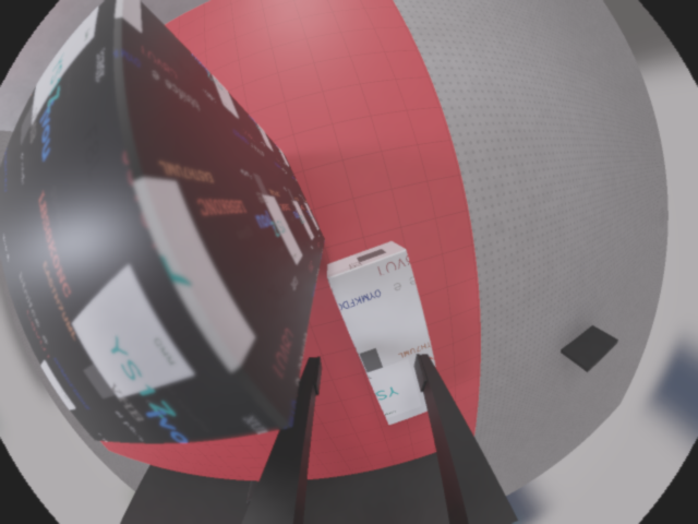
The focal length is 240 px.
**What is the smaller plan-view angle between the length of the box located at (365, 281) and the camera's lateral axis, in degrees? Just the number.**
70

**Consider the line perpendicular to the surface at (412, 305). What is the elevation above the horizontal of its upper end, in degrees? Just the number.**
90

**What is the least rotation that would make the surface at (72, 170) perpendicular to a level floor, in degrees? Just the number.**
90

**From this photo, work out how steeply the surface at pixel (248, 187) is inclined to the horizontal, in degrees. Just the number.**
90

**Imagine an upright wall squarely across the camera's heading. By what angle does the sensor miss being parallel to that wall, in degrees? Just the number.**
77

